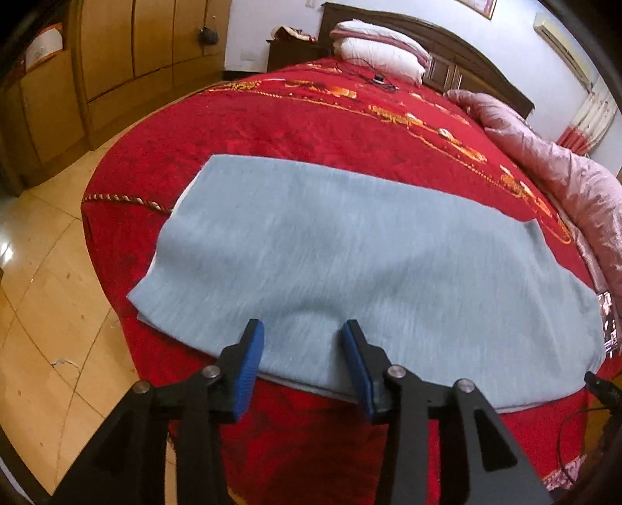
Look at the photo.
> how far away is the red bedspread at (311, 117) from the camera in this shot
About 25.7 cm
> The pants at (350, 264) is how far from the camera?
About 13.9 cm
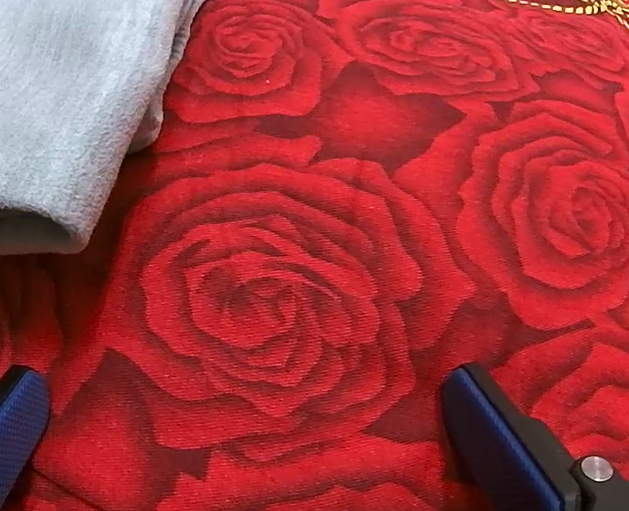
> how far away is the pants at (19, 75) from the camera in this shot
About 10.2 cm
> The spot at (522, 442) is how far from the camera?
About 7.8 cm
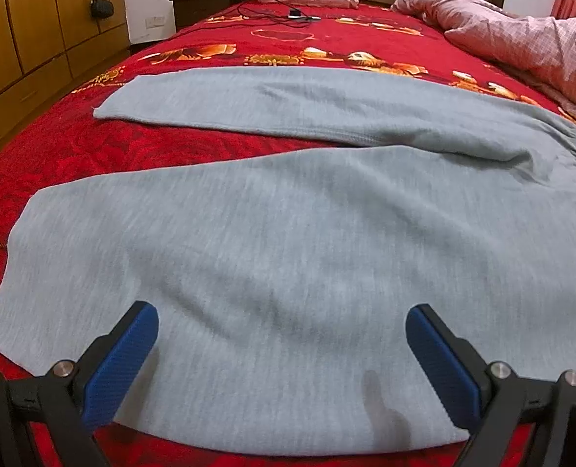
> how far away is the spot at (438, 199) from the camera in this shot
About 18.0 cm
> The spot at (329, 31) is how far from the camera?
About 61.6 cm
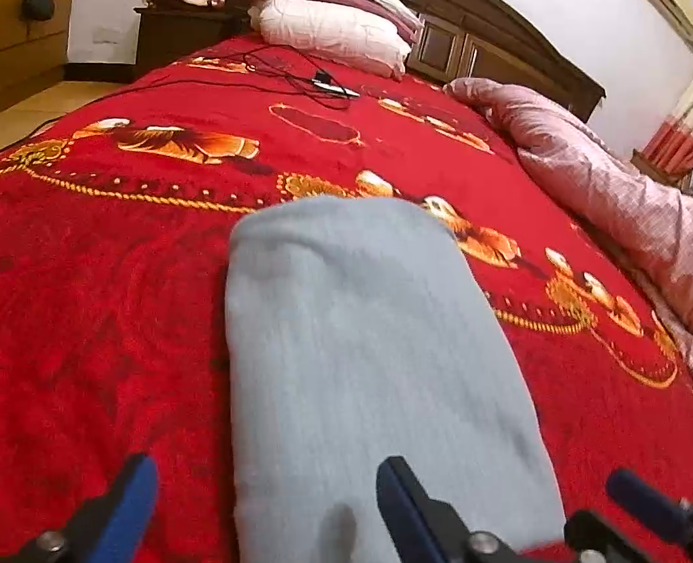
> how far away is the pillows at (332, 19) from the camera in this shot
About 121.3 cm
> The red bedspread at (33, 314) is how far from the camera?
About 16.5 cm
